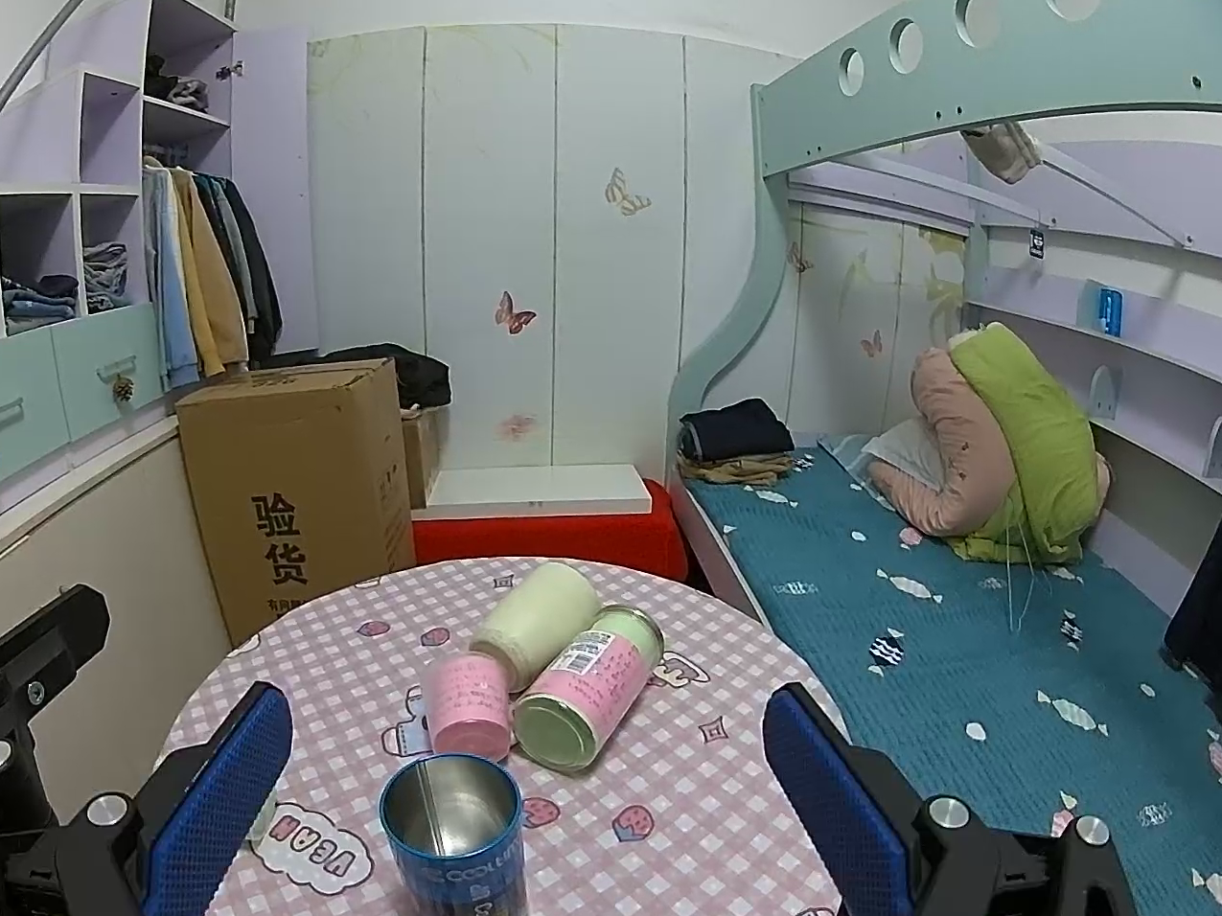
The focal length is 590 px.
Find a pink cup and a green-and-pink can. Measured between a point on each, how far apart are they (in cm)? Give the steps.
Pink cup: at (468, 702), depth: about 39.3 cm
Green-and-pink can: at (587, 690), depth: about 38.8 cm
Difference in the image plane: about 8.1 cm
Depth difference = 39.3 - 38.8 = 0.5 cm
Straight-line distance = sqrt(difference in the image plane^2 + depth difference^2) = sqrt(8.1^2 + 0.5^2) = 8.1 cm
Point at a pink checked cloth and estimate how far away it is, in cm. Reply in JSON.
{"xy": [617, 857], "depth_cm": 32.7}
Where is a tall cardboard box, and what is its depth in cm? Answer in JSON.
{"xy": [305, 487], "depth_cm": 116.7}
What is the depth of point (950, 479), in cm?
120.6
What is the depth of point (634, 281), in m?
1.658
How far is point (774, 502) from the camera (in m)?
1.485
